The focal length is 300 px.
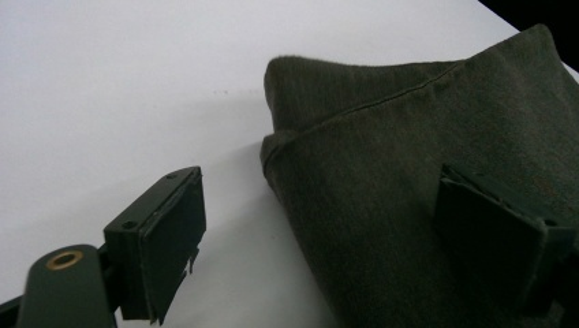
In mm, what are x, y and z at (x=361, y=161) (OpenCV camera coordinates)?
(23, -1, 97)

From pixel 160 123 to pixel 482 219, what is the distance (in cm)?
14.1

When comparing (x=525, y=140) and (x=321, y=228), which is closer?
(x=321, y=228)

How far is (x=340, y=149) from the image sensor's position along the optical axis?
0.097 m

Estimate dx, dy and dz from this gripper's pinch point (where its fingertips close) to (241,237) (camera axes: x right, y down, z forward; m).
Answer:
(-0.030, 0.024, 0.013)

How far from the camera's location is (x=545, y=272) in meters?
0.063

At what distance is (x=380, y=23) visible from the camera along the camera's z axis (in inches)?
11.26

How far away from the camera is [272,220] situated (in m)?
0.135

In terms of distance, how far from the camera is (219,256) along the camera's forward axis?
12.0cm

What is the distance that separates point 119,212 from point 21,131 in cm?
5.9

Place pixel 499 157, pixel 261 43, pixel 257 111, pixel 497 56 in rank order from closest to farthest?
pixel 499 157 → pixel 497 56 → pixel 257 111 → pixel 261 43

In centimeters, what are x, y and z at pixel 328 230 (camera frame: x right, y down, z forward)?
(1.2, 2.0, 8.9)

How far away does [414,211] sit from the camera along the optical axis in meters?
0.095

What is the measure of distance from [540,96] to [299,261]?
13.7cm

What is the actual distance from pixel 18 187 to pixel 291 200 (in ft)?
0.354

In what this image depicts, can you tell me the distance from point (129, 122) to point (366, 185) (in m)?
0.119

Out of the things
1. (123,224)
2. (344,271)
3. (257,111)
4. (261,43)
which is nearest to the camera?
(123,224)

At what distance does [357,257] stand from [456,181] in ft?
0.120

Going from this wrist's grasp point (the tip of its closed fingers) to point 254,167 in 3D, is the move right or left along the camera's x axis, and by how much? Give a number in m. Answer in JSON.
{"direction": "left", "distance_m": 0.027}

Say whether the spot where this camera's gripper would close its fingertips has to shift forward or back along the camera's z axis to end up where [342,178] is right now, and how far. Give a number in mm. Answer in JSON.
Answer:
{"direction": "back", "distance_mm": 20}

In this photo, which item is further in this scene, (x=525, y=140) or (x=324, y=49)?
(x=324, y=49)

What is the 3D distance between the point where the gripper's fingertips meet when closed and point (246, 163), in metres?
0.049

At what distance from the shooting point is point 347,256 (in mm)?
87

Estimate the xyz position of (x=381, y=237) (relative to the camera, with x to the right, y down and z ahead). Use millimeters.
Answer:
(28, 22, 90)

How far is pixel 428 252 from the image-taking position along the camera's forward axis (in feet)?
0.294

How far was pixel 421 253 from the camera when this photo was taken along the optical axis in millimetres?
89

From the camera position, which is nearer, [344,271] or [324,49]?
[344,271]
